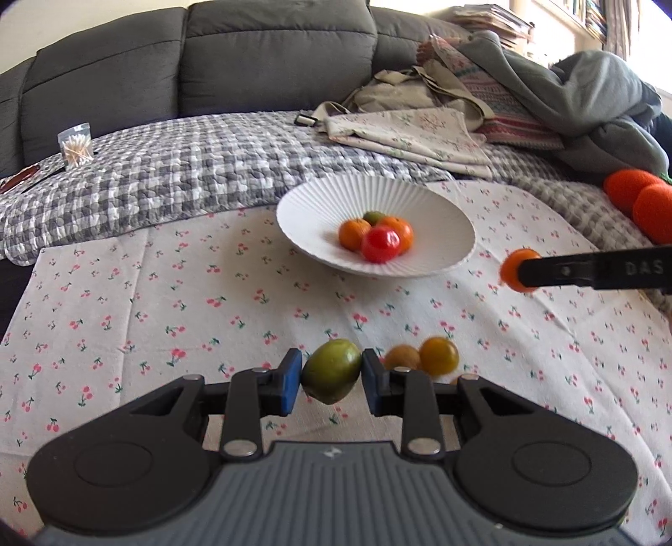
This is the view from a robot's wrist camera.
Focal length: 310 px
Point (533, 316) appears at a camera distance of 0.265 m.
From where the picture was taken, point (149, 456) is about 0.052 m away.
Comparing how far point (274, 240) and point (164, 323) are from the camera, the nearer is point (164, 323).
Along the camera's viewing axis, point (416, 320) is 0.263 m out.
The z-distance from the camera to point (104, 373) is 0.195 m.
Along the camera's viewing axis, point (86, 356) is 0.203 m out.
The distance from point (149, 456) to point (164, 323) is 0.218 m.
